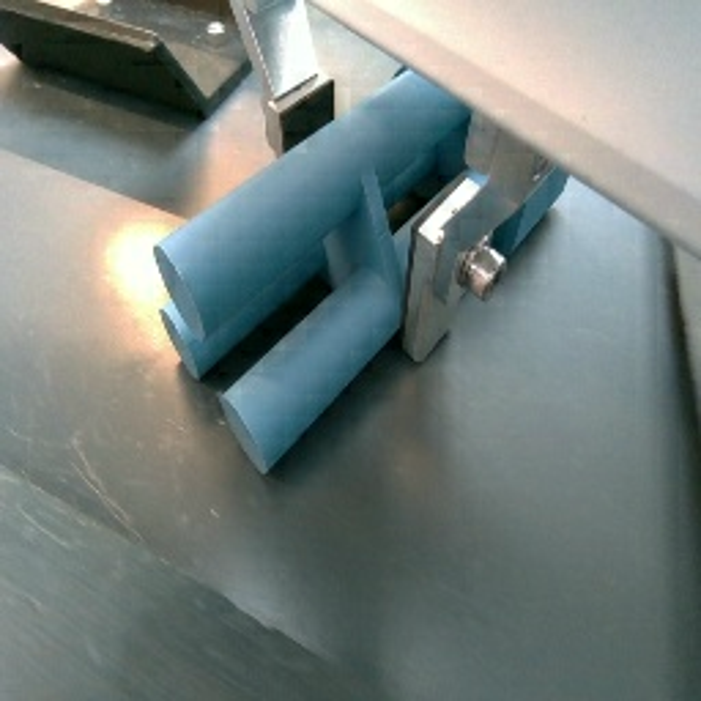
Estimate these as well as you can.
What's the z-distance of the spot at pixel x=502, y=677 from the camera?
Approximately 9.3 centimeters.
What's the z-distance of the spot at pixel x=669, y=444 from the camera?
Approximately 12.4 centimeters.
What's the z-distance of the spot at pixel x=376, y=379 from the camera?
Approximately 13.3 centimeters.
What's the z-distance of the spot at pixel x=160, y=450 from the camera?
Approximately 11.9 centimeters.
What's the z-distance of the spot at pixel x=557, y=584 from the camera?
Approximately 10.3 centimeters.
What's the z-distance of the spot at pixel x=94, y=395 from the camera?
Approximately 12.7 centimeters.
